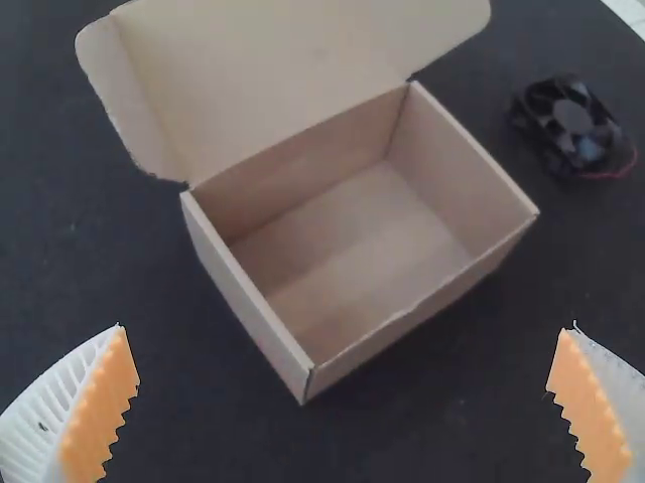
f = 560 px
- the surface at (x=592, y=456) z-depth: 3.8 inches
- true distance the surface at (x=556, y=163) to the surface at (x=587, y=27): 10.8 inches
- distance camera to the surface at (x=281, y=95): 12.9 inches
- the surface at (x=513, y=391) vs the surface at (x=556, y=163) nearer camera: the surface at (x=513, y=391)
- depth difference (the surface at (x=84, y=197) farther than the surface at (x=591, y=353)): 10.9 inches
